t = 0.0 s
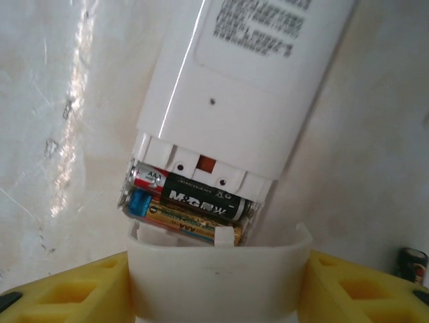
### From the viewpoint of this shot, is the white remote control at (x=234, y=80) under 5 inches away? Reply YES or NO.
YES

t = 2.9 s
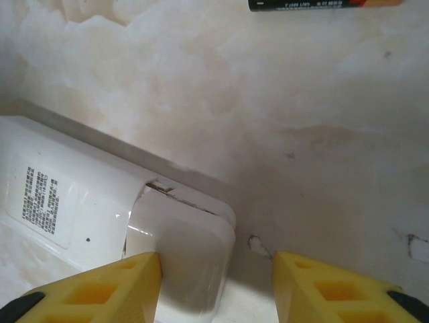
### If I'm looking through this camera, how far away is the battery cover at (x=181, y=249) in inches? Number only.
3.5

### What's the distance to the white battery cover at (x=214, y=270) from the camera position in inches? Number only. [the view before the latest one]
2.8

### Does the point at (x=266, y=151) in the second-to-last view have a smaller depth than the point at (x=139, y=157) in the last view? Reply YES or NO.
YES

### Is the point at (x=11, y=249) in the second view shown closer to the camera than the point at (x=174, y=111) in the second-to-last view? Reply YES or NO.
NO

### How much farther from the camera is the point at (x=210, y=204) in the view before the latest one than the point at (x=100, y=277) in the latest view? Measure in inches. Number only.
0.9

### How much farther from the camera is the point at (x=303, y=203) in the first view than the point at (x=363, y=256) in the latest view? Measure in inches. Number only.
1.0

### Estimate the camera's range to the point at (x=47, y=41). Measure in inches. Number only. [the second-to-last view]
3.7

